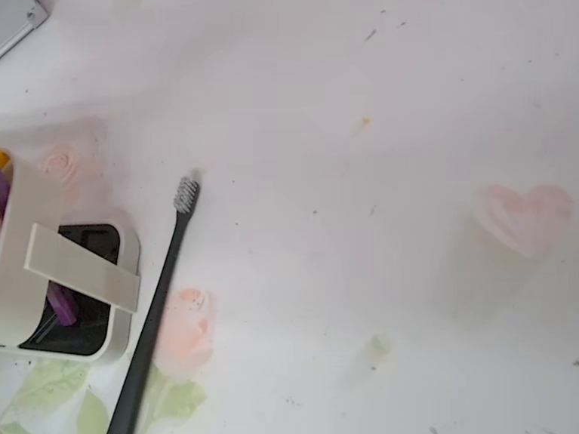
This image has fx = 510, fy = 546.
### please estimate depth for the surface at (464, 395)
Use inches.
9.9 in

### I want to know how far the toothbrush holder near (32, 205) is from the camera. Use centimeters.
21.2 cm

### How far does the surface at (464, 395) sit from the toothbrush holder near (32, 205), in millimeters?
210 mm

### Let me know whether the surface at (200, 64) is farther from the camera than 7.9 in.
Yes

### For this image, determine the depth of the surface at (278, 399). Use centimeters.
26.4 cm

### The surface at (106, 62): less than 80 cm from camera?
Yes

